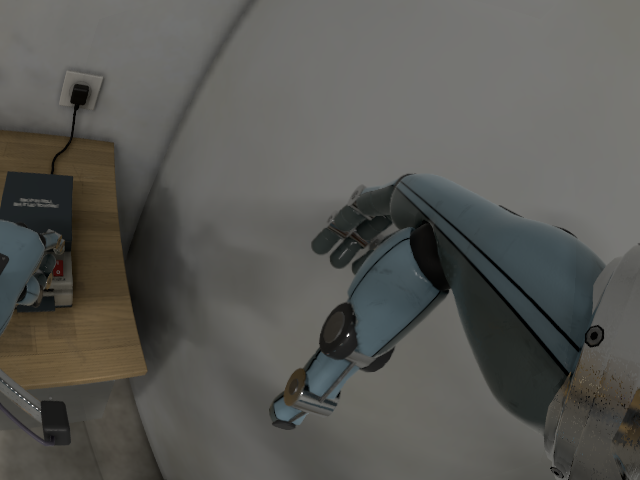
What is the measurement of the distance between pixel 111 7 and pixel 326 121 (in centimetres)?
47.4

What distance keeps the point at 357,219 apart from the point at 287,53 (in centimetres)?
35.7

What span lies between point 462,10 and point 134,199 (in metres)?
0.904

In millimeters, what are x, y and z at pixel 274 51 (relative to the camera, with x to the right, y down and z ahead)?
(-73, -302, 461)

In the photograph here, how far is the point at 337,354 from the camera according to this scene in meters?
0.117

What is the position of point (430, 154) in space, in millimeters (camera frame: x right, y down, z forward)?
(105, -81, 290)

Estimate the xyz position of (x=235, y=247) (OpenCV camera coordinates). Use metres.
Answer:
(-0.135, 0.012, 0.511)

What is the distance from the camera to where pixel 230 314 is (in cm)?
52.1

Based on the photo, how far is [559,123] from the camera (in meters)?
0.206

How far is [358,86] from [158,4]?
17.41 inches

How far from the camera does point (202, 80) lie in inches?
25.12

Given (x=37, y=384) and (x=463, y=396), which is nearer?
(x=463, y=396)

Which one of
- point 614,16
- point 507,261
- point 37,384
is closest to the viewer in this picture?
point 507,261

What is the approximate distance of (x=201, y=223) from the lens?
0.597m

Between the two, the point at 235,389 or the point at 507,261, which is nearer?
the point at 507,261

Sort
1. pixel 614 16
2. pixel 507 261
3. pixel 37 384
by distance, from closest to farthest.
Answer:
pixel 507 261 < pixel 614 16 < pixel 37 384

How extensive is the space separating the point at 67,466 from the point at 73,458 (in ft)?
0.140

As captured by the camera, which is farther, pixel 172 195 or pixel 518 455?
pixel 172 195

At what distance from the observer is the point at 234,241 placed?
51.3 cm

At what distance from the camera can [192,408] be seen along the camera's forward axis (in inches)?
25.62

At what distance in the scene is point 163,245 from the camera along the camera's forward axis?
74.4cm

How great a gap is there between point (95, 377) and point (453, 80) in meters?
0.581

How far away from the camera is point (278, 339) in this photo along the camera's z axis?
1.428 ft
